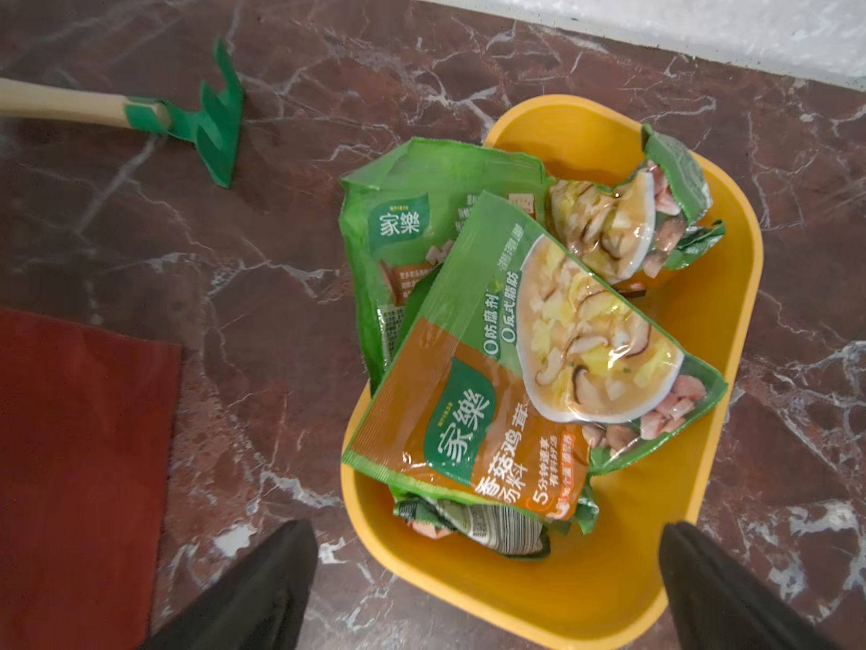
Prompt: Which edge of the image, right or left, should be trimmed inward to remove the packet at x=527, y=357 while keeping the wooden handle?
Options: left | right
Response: right

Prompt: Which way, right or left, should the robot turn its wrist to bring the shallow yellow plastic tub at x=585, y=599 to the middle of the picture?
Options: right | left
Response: right

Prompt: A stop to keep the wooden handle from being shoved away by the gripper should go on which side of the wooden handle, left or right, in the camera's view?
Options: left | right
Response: left

